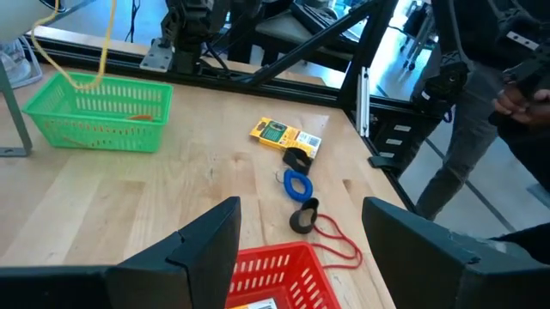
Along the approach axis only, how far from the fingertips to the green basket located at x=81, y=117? ~22cm
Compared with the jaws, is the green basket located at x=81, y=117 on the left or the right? Left
